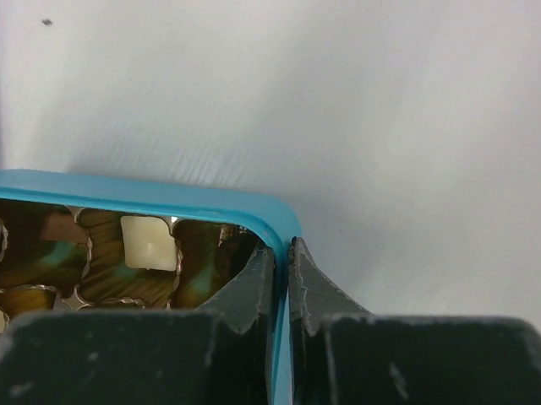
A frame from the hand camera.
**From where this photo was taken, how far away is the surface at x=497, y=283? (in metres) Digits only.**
0.214

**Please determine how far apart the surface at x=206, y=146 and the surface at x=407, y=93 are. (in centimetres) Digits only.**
13.0

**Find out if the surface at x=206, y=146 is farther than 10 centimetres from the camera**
yes

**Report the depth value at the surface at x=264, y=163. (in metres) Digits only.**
0.233

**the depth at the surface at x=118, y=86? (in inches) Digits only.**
9.7

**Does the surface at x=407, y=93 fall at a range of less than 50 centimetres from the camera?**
yes

